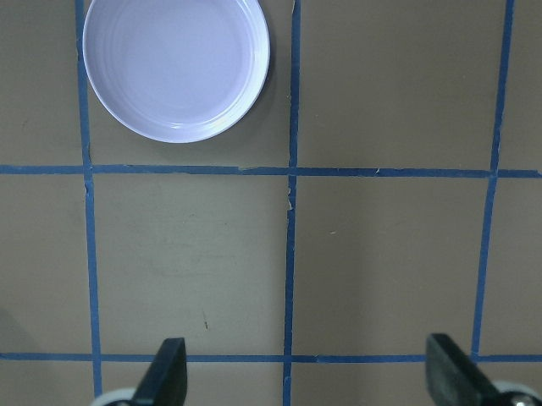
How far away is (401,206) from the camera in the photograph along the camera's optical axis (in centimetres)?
47.9

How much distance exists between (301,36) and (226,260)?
0.913ft

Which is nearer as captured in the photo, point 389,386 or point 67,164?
point 67,164

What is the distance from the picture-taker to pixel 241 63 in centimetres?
44.7

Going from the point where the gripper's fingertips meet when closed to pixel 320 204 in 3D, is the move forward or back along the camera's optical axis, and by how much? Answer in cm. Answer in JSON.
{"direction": "forward", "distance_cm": 31.7}

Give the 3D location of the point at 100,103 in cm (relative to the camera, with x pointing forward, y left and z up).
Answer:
(45.6, 20.1, 11.7)

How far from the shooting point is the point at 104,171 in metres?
0.467

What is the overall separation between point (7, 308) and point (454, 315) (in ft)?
1.851

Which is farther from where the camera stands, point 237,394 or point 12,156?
point 237,394

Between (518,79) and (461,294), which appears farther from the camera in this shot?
(461,294)

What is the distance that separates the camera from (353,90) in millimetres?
458

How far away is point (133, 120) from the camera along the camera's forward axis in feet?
1.443

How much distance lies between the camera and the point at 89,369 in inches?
19.81

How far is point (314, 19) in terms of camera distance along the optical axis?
0.446 m

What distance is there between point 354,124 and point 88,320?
408mm

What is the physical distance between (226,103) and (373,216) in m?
0.220

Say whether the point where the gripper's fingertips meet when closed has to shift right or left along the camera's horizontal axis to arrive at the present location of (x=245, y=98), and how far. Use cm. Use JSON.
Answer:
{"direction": "left", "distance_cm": 4.4}

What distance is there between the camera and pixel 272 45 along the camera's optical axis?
1.474 feet

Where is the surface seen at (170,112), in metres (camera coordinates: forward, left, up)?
(0.452, 0.118, 0.107)

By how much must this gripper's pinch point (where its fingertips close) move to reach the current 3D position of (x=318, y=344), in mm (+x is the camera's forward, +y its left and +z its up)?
(343, -45, -122)

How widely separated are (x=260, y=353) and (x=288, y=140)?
27.3cm

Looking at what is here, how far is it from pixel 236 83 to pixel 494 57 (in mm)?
301

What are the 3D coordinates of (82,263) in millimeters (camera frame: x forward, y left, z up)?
(483, 234, -73)

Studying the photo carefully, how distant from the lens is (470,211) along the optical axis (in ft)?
1.578

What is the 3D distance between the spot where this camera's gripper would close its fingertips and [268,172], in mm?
325
